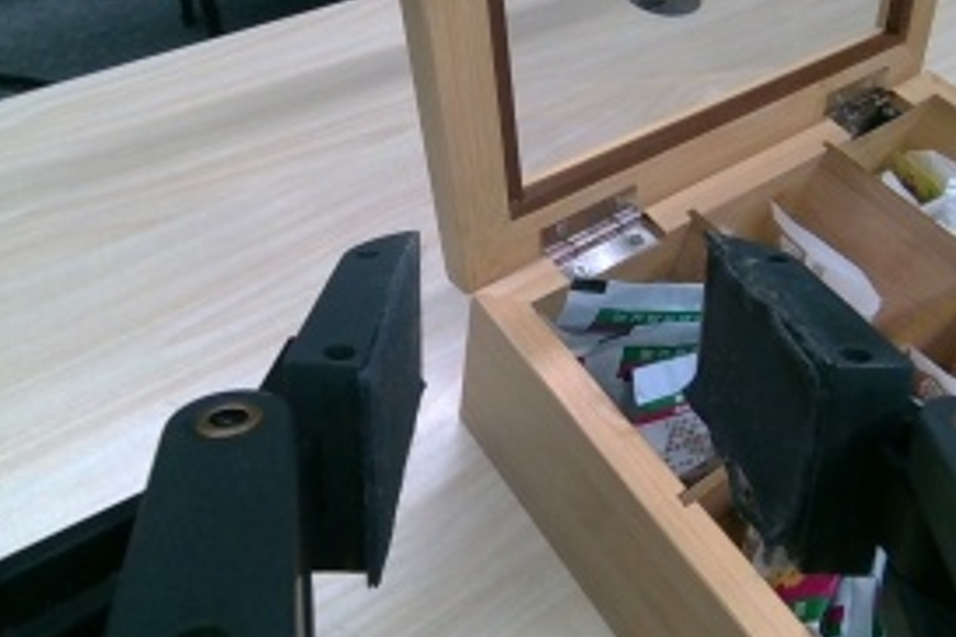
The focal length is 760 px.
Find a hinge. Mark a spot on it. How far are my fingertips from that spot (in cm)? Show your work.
Where the fingertips would meet: pixel (565, 309), depth ≈ 11.4 cm
Hinge: pixel (607, 232), depth ≈ 23.9 cm
Ahead = object depth - fingertip depth = 23.9 - 11.4 = 12.5 cm
Right of the fingertips ≈ 2.4 cm
Down from the fingertips ≈ -1.6 cm
Total distance = √(ahead² + right² + down²) = √(12.5² + 2.4² + (-1.6)²) = 12.8 cm
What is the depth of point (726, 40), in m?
0.25
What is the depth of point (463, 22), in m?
0.18
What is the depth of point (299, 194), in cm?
34.1
